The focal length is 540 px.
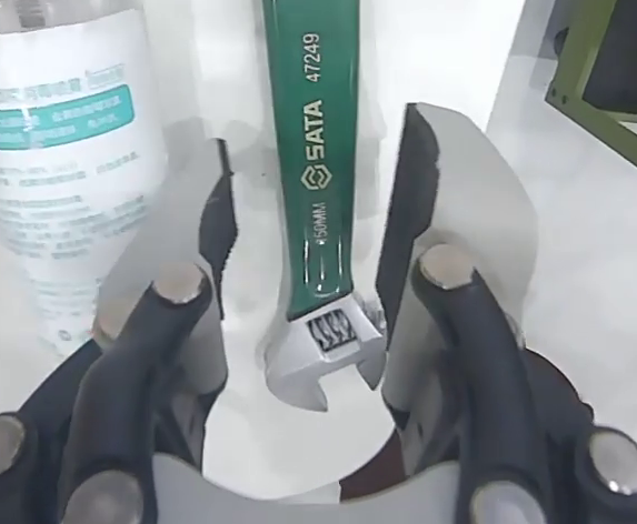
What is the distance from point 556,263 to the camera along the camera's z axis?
3.313 feet

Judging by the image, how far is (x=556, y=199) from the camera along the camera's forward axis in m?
0.92

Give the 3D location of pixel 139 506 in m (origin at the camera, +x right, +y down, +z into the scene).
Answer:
(-0.020, 0.027, 0.064)

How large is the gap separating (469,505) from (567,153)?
915 mm

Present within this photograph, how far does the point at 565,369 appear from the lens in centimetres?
118.2

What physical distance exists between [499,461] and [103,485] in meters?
0.05

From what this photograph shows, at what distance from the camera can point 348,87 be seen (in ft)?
0.38

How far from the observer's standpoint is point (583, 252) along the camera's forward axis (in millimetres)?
999

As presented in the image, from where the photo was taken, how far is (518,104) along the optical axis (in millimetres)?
800

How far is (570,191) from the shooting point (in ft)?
2.99

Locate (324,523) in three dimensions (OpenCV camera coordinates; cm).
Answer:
(0.0, 2.9, 6.7)

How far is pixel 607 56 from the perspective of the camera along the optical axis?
638 mm

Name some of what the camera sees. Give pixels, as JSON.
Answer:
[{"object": "wrench", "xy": [306, 123]}, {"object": "clear spray bottle", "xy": [36, 52]}]
